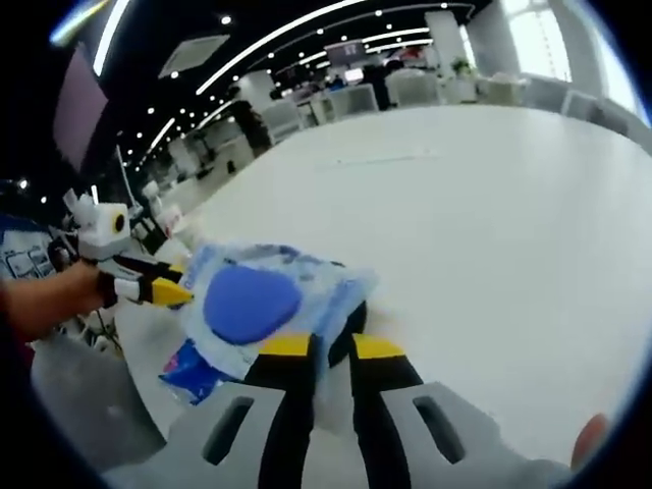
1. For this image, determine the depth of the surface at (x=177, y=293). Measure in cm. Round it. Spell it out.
Nineteen centimetres.
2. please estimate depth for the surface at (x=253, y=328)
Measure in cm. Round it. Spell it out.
Fifteen centimetres.
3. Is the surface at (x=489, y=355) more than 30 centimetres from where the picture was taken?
No.
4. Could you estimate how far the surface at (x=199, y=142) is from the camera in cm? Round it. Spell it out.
Four hundred eighteen centimetres.
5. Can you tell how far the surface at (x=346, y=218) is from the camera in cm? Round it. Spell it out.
Twenty-nine centimetres.
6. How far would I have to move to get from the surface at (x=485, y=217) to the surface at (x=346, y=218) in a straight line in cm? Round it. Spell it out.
Eighteen centimetres.
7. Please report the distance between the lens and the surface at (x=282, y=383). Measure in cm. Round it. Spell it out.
Six centimetres.
